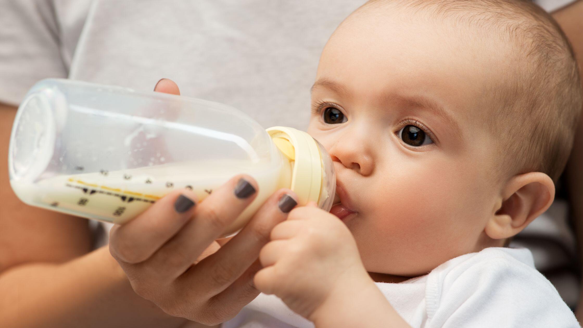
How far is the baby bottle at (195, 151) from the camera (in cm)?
72.6
